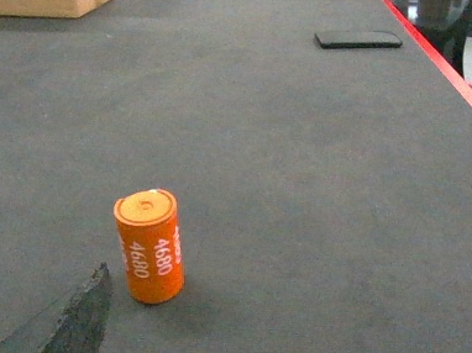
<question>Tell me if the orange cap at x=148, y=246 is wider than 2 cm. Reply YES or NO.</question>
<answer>YES</answer>
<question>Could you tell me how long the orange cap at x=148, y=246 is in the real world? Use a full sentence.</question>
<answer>Physically, the orange cap at x=148, y=246 is about 8.8 cm in length.</answer>
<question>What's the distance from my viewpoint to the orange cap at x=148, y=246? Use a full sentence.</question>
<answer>By my estimate, the orange cap at x=148, y=246 is 35.0 cm from the camera.</answer>
